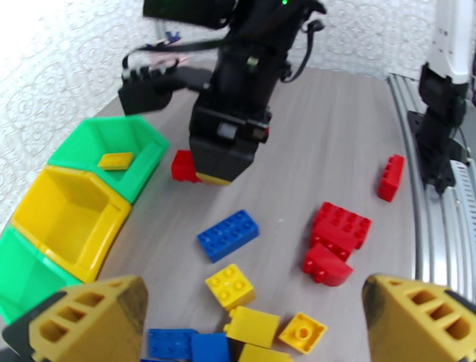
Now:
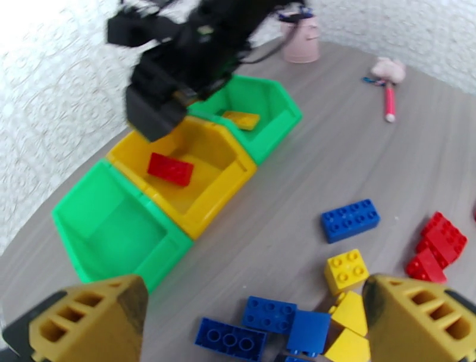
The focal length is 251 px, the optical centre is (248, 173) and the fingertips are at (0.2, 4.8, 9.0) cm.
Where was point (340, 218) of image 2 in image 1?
[216, 236]
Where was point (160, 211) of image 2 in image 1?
[55, 264]
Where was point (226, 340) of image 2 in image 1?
out of view
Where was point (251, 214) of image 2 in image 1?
[136, 250]
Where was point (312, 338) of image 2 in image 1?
[215, 358]
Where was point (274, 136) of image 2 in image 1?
[141, 170]
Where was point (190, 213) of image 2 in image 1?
[80, 262]
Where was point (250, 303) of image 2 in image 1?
[151, 336]
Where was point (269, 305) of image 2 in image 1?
[167, 334]
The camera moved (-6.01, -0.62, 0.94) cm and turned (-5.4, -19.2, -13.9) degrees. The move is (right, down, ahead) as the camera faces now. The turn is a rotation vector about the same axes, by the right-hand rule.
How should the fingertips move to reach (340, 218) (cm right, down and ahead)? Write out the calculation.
Same point in image 1: (216, 236)
Lens distortion: too large to triangulate
Depth by eye ~ 25.8 cm
Right of the camera ~ 10.1 cm
Down from the camera ~ 4.9 cm
From the fingertips = (right, down, depth) - fingertips = (10.1, 4.9, 25.8) - (0.2, 4.8, 9.0) = (9.9, 0.1, 16.8) cm
Between the fingers? no
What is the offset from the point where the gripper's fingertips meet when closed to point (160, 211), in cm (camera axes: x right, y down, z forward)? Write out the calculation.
Same point in image 1: (55, 264)
Lens distortion: too large to triangulate
Depth by eye ~ 24.6 cm
Right of the camera ~ -9.1 cm
Down from the camera ~ 3.9 cm
From the fingertips = (right, down, depth) - fingertips = (-9.1, 3.9, 24.6) - (0.2, 4.8, 9.0) = (-9.3, -0.9, 15.6) cm
Between the fingers? no
